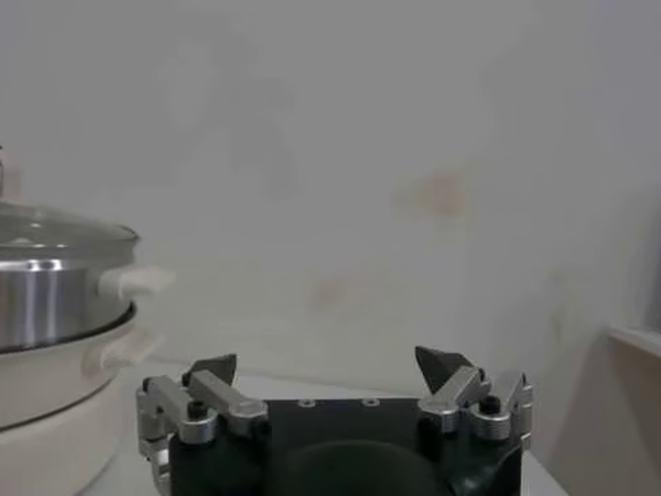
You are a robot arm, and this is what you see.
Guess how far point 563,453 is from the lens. Estimated at 74.2 cm.
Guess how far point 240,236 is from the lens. Estimated at 69.9 cm.
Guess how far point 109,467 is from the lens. Estimated at 41.0 cm.
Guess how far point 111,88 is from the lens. Estimated at 68.7 cm.
